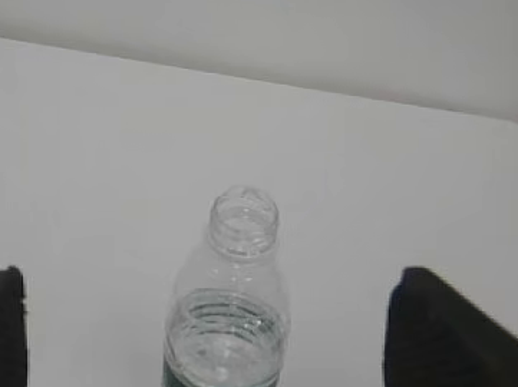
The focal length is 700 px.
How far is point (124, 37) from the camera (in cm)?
72.5
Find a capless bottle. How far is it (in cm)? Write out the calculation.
Position in the image: (224, 353)
Endpoints: (168, 317), (289, 330)
Span in the image = √((289 − 168)² + (330 − 317)²) = 122 px
Actual span ≈ 5.7 cm
Distance = focal length × actual span / span in the image = 700 × 5.7 / 122 = 32.7 cm
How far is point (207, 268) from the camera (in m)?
0.311
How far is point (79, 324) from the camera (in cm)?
45.5
